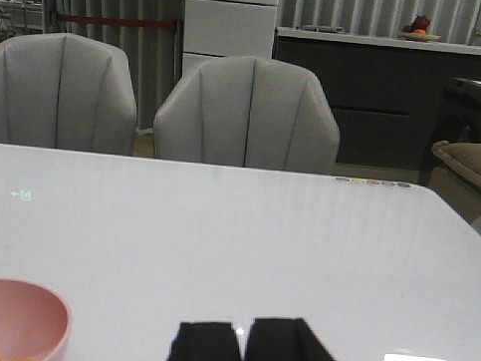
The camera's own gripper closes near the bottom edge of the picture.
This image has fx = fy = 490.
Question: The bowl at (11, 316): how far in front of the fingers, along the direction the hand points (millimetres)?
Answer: 231 millimetres in the pointing direction.

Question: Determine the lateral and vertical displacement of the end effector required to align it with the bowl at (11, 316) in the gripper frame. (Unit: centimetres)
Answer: Move the gripper 17.4 centimetres left and 13.0 centimetres down.

